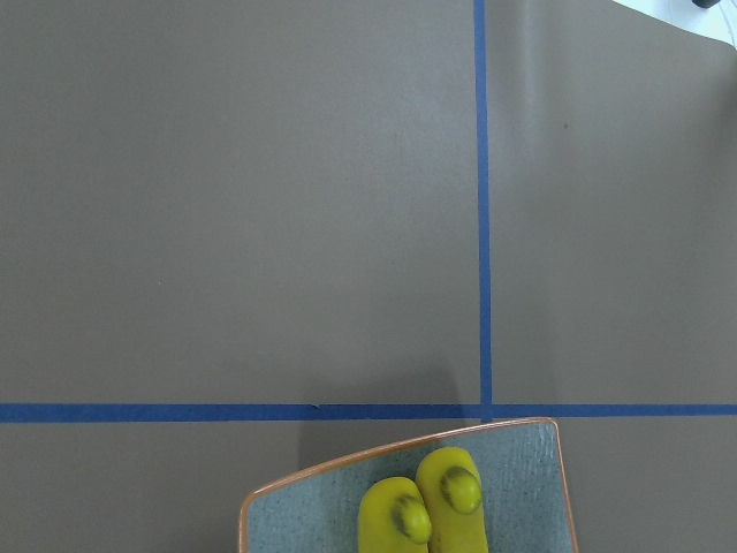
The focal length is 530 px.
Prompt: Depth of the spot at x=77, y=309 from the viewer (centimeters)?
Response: 30.4 centimeters.

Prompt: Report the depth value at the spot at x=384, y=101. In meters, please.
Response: 0.408 meters.

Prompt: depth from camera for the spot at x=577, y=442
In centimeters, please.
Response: 43.1 centimeters.

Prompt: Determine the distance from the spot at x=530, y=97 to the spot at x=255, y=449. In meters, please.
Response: 0.367 meters.

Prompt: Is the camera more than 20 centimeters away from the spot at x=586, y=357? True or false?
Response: True.

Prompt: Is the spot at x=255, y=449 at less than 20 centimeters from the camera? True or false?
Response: False.

